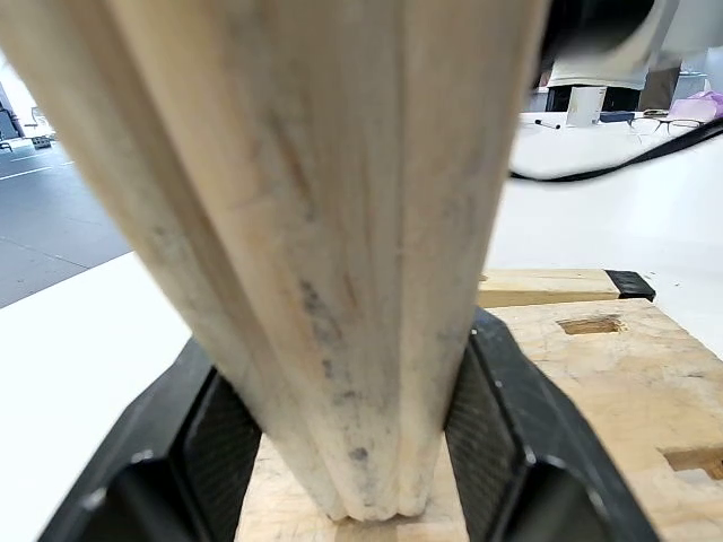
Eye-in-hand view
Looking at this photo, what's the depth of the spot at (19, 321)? 27.1 cm
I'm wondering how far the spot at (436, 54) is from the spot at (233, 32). 1.6 cm
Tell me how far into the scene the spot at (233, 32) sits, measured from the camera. 2.6 cm
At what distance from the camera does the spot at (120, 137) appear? 3.1 cm
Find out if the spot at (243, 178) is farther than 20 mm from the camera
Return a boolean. True
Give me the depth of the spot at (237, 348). 5.3 cm
